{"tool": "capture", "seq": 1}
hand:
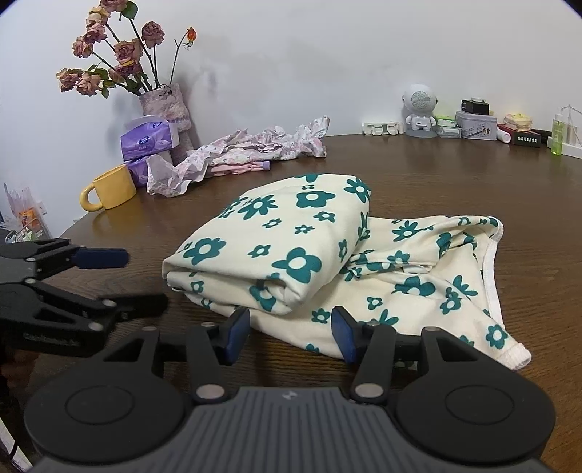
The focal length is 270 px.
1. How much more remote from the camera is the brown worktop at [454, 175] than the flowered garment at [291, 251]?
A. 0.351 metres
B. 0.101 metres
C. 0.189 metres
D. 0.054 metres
C
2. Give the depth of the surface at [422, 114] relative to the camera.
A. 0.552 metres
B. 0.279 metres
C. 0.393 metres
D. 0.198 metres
A
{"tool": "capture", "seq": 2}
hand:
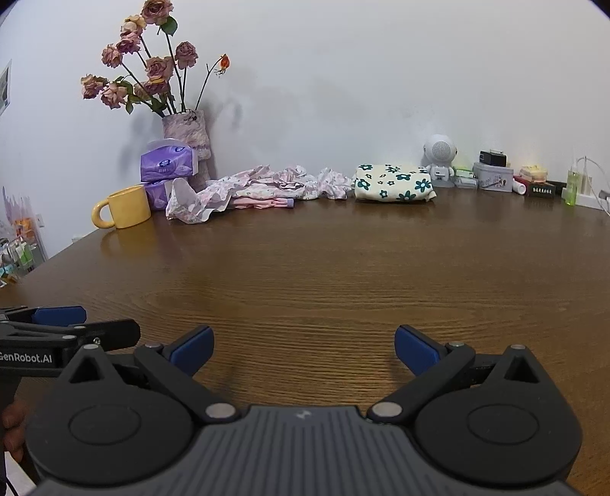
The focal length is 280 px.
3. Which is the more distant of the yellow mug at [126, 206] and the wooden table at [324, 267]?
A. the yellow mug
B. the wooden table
A
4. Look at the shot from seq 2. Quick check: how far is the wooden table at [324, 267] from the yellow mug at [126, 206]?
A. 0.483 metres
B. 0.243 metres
A
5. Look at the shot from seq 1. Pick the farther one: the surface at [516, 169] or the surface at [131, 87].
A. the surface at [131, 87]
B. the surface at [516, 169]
A
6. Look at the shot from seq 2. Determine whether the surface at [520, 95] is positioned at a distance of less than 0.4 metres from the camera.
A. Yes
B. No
B
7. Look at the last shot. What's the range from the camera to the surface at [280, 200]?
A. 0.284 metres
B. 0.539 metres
B
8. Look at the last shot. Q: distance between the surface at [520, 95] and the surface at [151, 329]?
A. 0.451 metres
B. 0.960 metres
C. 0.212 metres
B
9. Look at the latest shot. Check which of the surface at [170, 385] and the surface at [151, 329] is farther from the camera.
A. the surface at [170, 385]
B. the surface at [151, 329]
B
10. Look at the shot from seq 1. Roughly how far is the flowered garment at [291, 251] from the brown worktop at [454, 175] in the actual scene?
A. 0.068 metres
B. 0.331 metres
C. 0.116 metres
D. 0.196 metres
B
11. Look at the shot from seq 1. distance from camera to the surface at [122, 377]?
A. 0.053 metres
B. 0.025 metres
A
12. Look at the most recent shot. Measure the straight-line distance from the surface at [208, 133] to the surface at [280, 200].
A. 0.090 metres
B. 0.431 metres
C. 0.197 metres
B
